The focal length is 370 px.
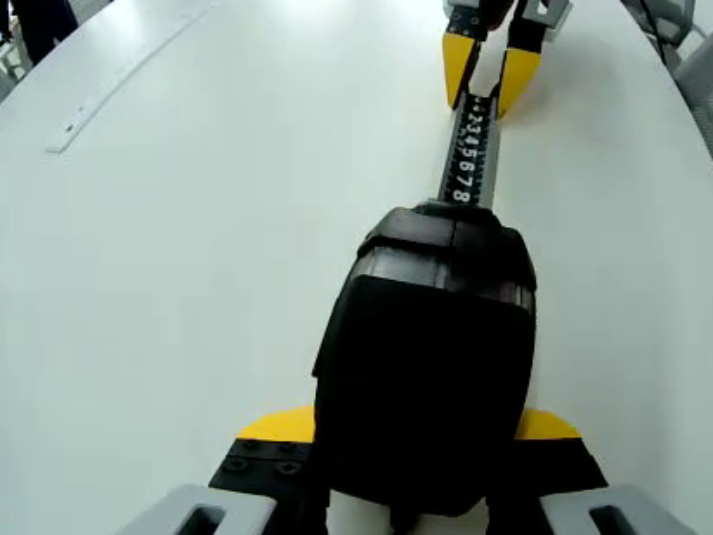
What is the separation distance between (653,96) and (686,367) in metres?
0.249

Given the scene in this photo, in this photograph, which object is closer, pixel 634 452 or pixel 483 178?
pixel 634 452

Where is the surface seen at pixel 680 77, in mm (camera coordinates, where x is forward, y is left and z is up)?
(219, -316, 188)

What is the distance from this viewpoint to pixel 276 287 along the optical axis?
0.180m

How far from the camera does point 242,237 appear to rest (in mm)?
197

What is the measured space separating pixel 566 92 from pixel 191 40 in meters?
0.418

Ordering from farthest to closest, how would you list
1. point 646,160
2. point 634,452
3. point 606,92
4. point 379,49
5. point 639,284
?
point 379,49 > point 606,92 > point 646,160 > point 639,284 > point 634,452

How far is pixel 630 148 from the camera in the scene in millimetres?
194

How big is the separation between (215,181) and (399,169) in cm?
11.8

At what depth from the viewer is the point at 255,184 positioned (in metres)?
0.214

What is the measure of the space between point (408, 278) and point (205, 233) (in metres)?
0.169

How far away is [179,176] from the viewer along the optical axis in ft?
0.753

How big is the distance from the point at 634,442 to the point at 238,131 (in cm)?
30.2

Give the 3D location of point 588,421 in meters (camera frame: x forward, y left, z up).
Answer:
(0.127, -0.098, -0.071)

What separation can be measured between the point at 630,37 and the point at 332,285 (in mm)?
436

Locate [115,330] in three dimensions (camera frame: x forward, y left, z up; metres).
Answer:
(0.179, 0.143, -0.039)

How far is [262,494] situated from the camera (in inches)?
2.71

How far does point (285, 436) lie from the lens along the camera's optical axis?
0.092 meters

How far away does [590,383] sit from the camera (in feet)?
0.443

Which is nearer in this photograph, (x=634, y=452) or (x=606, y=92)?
(x=634, y=452)

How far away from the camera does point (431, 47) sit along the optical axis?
273 mm

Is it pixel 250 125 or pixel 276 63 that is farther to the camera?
pixel 276 63

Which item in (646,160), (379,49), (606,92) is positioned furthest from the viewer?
(379,49)
